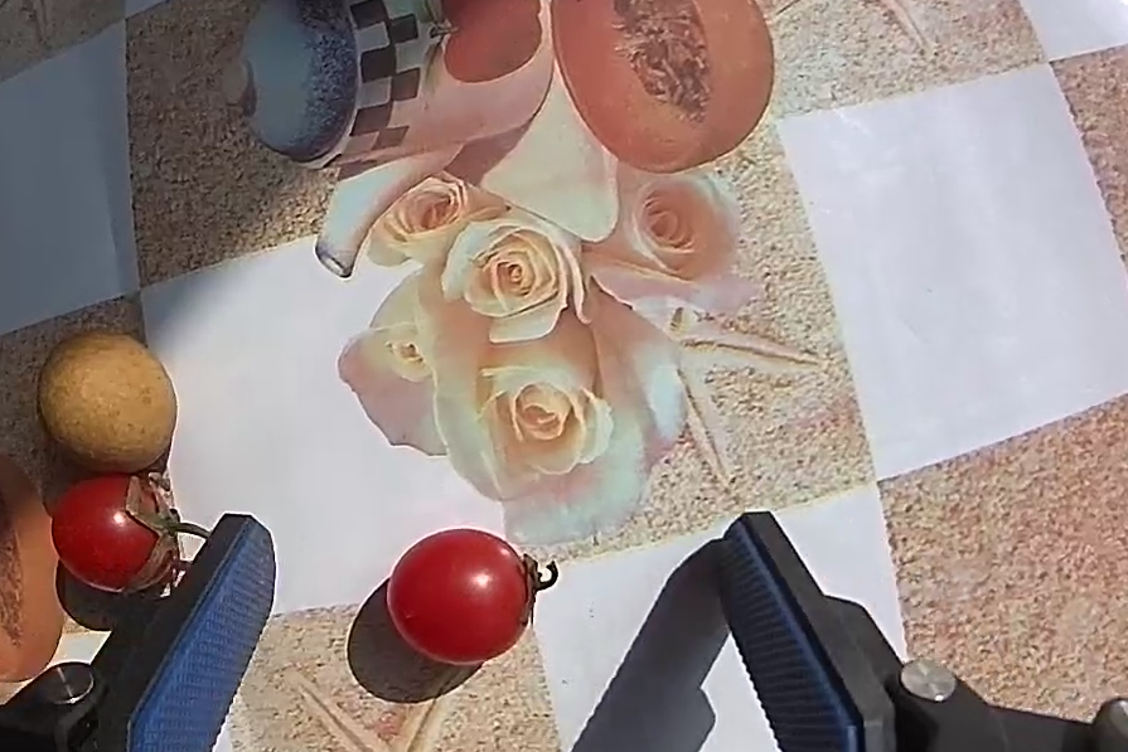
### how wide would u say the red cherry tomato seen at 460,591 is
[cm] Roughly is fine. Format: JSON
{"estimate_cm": 2}

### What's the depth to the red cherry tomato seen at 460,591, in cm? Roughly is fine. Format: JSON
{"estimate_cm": 11}

